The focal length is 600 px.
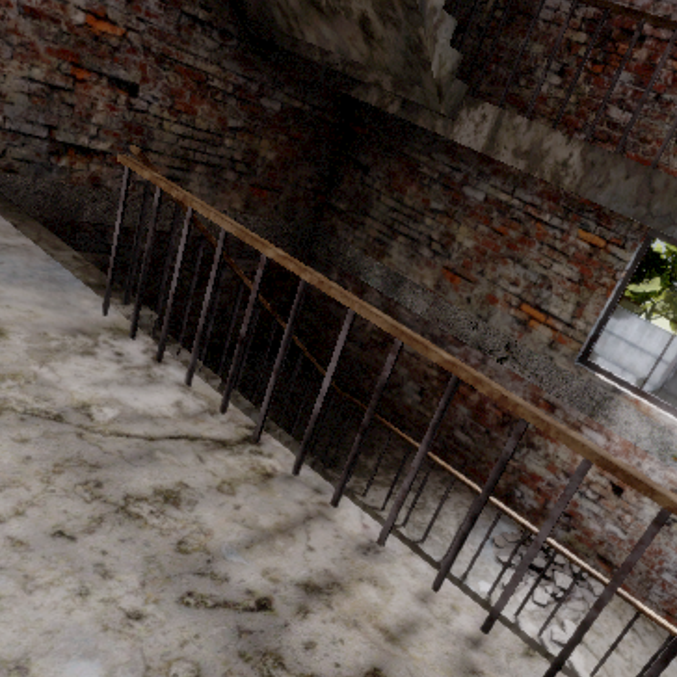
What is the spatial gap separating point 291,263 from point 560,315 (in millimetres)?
4157

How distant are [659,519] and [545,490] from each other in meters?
4.69

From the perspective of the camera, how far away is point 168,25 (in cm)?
561

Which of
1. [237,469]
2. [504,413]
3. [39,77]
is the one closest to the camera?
[237,469]

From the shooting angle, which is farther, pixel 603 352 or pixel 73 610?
pixel 603 352

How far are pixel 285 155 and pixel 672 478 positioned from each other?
17.3ft

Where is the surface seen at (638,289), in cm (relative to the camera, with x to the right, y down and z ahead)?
(1216, -191, 2334)

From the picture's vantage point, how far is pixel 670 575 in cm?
515

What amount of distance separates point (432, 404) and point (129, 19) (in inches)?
175

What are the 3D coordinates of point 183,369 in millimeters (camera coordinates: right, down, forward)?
(-767, 184, 3148)

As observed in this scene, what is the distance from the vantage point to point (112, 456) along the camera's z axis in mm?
2309

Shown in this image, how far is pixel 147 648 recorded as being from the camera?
157 centimetres

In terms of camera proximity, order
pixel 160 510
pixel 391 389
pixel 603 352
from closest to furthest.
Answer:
pixel 160 510
pixel 391 389
pixel 603 352

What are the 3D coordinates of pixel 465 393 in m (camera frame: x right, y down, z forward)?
(1.45, 0.65, 6.58)

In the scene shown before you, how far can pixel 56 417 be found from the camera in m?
2.43

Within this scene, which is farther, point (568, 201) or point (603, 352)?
point (603, 352)

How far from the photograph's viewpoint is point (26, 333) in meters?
2.97

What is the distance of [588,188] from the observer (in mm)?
4148

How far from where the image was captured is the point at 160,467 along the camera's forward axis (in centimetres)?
233

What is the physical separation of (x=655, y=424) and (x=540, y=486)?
1.37 metres

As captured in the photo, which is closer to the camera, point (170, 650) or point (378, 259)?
point (170, 650)

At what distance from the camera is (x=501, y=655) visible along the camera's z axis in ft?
6.22

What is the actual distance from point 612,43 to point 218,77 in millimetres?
3570
